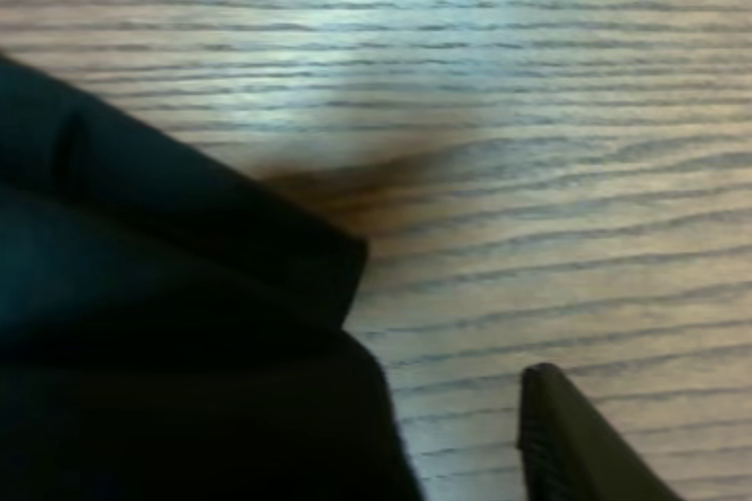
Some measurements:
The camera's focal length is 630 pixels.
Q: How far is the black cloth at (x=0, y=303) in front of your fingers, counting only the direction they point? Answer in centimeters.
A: It's 5.4 centimetres.
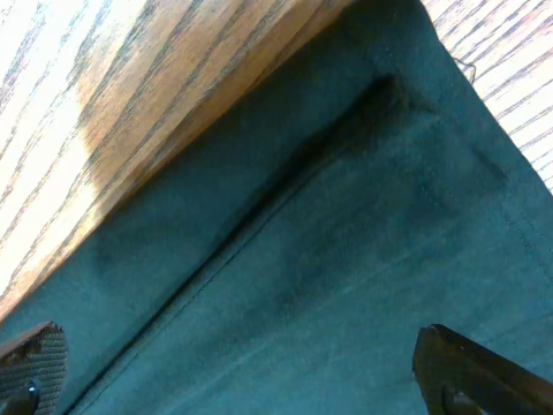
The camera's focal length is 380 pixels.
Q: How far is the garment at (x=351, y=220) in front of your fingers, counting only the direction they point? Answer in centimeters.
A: It's 6.8 centimetres.
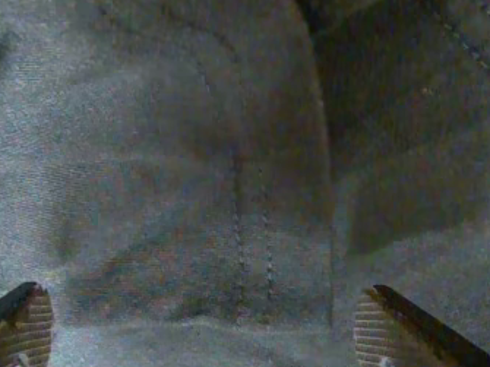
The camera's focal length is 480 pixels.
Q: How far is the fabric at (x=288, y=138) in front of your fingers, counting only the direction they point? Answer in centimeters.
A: It's 2.5 centimetres.
